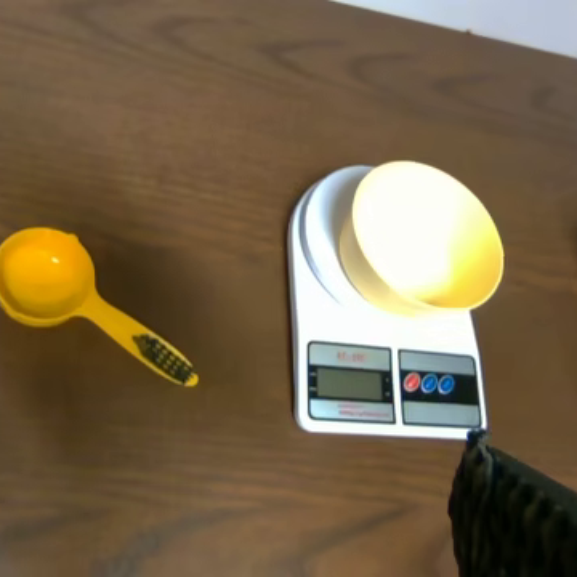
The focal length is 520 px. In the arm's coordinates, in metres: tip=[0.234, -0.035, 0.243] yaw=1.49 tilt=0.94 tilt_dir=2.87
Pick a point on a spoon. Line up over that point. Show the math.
Spoon: pixel (44, 271)
Spot straight below the gripper: (109, 522)
Offset right in the image ≈ -0.060 m
Offset up in the image ≈ 0.157 m
Image right, in the arm's axes = (cos(yaw), sin(yaw)) = (cos(1.49), sin(1.49)) = (0.081, 0.997)
Image up, in the arm's axes = (-sin(yaw), cos(yaw)) = (-0.997, 0.081)
Move = offset right · image right + offset up · image up = -0.060 · (0.081, 0.997) + 0.157 · (-0.997, 0.081) = (-0.161, -0.047) m
New position = tip + move = (0.234, -0.035) + (-0.161, -0.047) = (0.073, -0.082) m
Length of the move = √((-0.161)² + (-0.047)²) = 0.168 m
Lined up before moving (within 0.02 m)? 0.168 ≥ 0.02, so no
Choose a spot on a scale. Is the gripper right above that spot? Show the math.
Scale: pixel (390, 382)
Spot straight below the gripper: (109, 522)
Offset right in the image ≈ 0.191 m
Offset up in the image ≈ 0.096 m
Image right, in the arm's axes = (cos(yaw), sin(yaw)) = (cos(1.49), sin(1.49)) = (0.081, 0.997)
Image up, in the arm's axes = (-sin(yaw), cos(yaw)) = (-0.997, 0.081)
Move = offset right · image right + offset up · image up = 0.191 · (0.081, 0.997) + 0.096 · (-0.997, 0.081) = (-0.080, 0.198) m
New position = tip + move = (0.234, -0.035) + (-0.080, 0.198) = (0.154, 0.163) m
Length of the move = √((-0.080)² + 0.198²) = 0.214 m
Lined up (within 0.02 m)? 0.214 ≥ 0.02, so no
